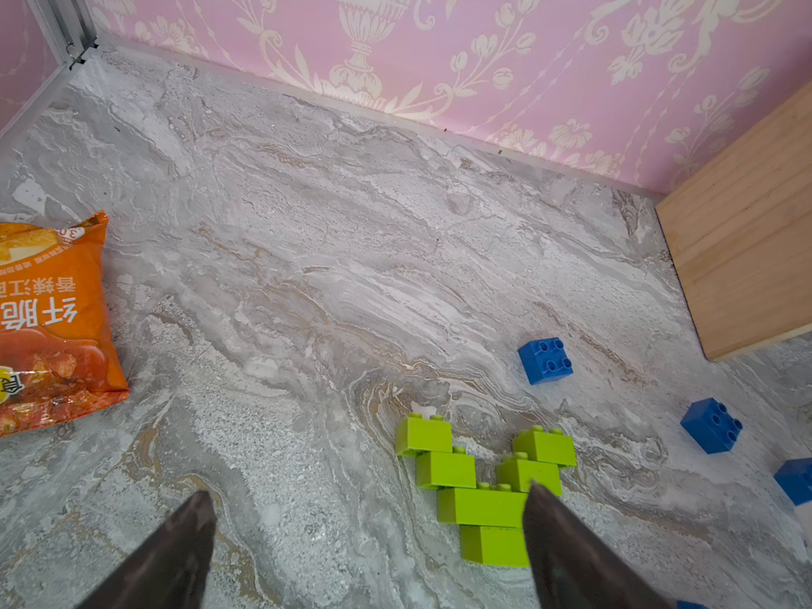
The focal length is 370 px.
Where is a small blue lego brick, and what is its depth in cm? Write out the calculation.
Position in the image: (714, 430)
Endpoints: (696, 441), (726, 411)
Size in the image = √((726 - 696)² + (441 - 411)²) = 42 px
Real size ≈ 3.6 cm
Distance from the camera = focal length · real size / size in the image = 370 · 3.6 / 42 = 31.7 cm
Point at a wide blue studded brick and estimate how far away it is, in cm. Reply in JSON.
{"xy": [802, 475], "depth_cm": 32.2}
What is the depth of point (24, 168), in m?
0.31
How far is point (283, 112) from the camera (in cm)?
41.4
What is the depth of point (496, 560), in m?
0.23
